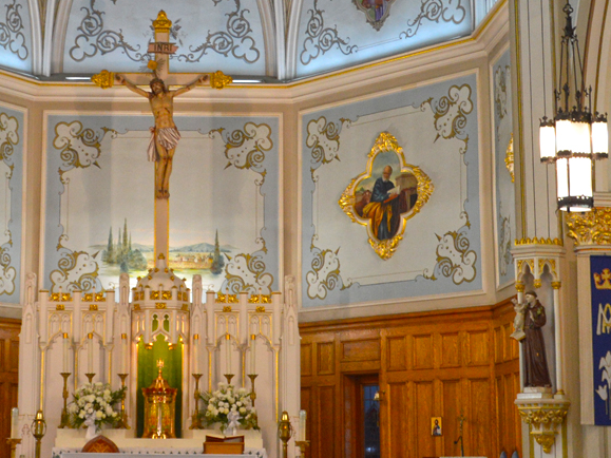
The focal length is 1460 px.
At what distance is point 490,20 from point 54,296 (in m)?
6.27

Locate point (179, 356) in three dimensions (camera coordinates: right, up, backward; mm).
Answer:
(-1533, -1546, -17690)

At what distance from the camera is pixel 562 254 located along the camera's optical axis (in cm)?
1367

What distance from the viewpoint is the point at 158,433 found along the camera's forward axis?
1693 centimetres

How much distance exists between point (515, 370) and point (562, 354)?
9.53 feet

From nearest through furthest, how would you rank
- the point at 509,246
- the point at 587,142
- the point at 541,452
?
the point at 587,142 < the point at 541,452 < the point at 509,246

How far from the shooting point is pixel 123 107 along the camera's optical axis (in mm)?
19779

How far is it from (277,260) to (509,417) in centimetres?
425

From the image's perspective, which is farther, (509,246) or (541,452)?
(509,246)

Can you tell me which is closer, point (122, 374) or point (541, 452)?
point (541, 452)

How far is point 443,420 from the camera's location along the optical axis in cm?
1768

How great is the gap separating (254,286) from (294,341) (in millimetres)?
1672

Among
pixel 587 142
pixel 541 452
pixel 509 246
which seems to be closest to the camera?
pixel 587 142

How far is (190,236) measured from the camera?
64.3 feet

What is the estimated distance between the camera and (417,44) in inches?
748

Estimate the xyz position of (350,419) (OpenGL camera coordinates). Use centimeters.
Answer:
(57, -243, -1876)

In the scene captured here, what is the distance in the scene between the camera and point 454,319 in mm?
17761

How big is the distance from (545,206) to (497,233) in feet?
12.0

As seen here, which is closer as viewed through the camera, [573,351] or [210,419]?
[573,351]

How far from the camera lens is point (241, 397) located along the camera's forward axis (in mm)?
17370

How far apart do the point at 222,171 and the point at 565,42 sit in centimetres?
725

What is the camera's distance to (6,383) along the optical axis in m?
18.7

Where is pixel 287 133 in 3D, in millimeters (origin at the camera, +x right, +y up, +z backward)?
(-251, 1299, -19814)
